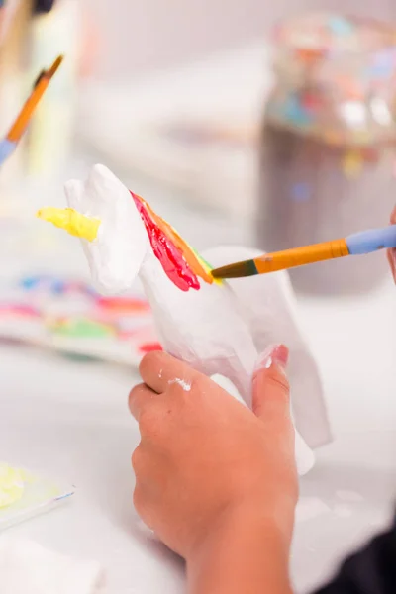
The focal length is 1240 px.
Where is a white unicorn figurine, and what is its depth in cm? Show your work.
Pixel: (195, 302)
Opposite edges: (67, 183), (329, 430)
Apparent size = √((329 - 67)² + (430 - 183)²) = 360 px
True size ≈ 13.0 cm
Depth = focal length × true size / apparent size = 1240 × 13.0 / 360 = 44.8 cm
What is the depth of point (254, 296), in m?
0.48
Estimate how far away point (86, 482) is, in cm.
47.5
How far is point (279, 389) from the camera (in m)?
0.45
